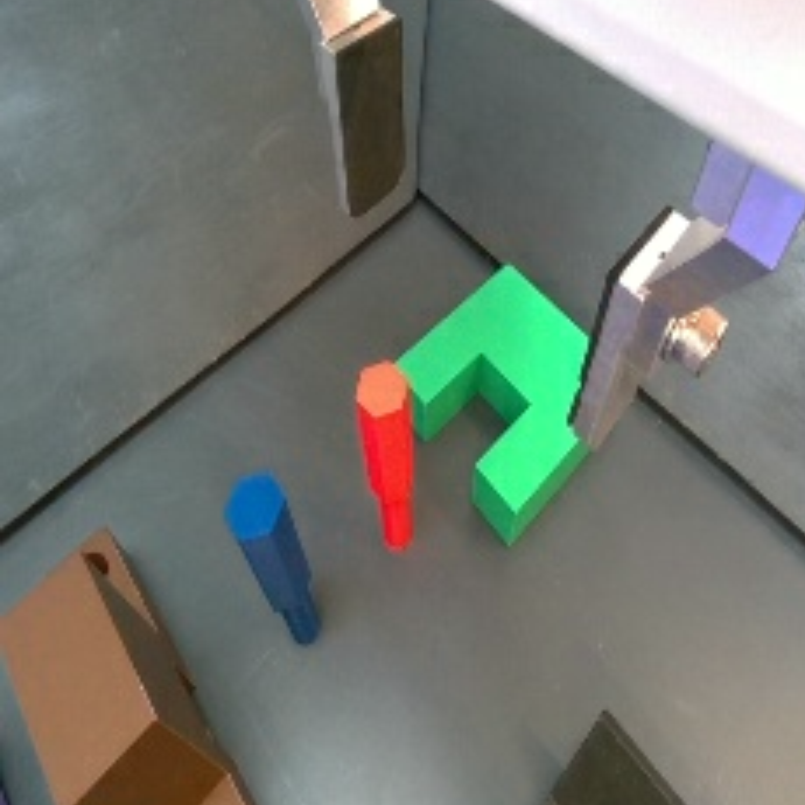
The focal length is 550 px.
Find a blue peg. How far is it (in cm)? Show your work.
Position in the image: (274, 558)
Edges: (250, 569), (303, 551)
Apparent size = √((303 - 250)² + (569 - 551)²) = 56 px
Actual size ≈ 2.2 cm
Distance from the camera = focal length × actual size / apparent size = 550 × 2.2 / 56 = 21.6 cm
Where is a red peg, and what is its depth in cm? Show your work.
Position in the image: (386, 453)
Edges: (362, 457), (414, 453)
Apparent size = √((414 - 362)² + (457 - 453)²) = 52 px
Actual size ≈ 2.4 cm
Distance from the camera = focal length × actual size / apparent size = 550 × 2.4 / 52 = 25.4 cm
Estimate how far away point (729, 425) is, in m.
0.320
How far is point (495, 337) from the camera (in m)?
0.335
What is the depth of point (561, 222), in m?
0.374
